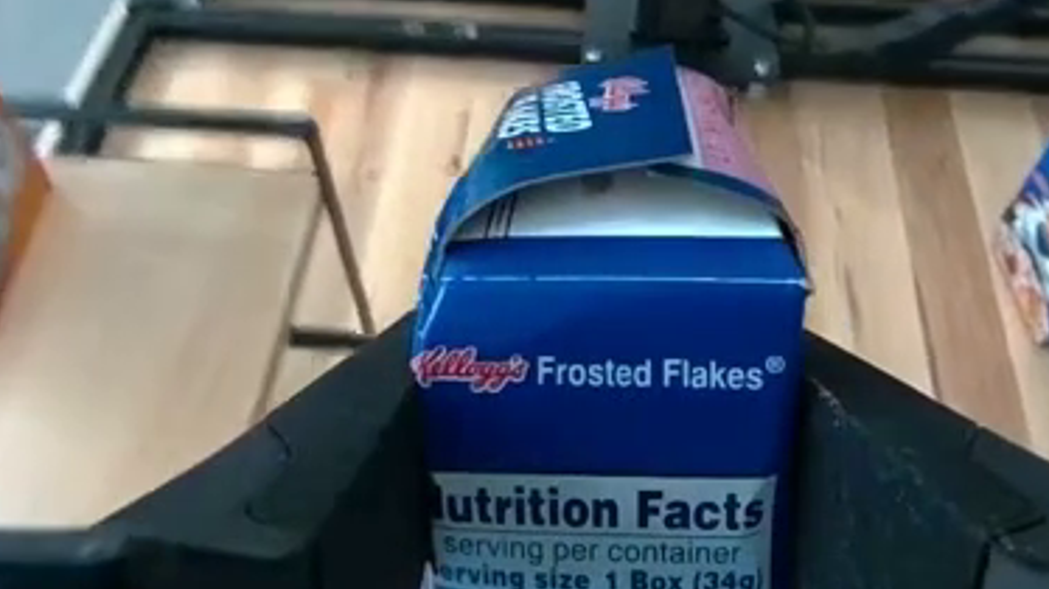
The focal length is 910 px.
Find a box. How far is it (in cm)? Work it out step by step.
Position in the image: (604, 419)
Endpoints: (413, 372), (800, 369)
Size in the image = √((800 − 413)² + (372 − 369)²) = 387 px
Actual size ≈ 3.6 cm
Depth = focal length × actual size / size in the image = 910 × 3.6 / 387 = 8.5 cm
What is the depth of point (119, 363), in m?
0.33
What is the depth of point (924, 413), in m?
0.08
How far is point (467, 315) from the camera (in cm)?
8.2
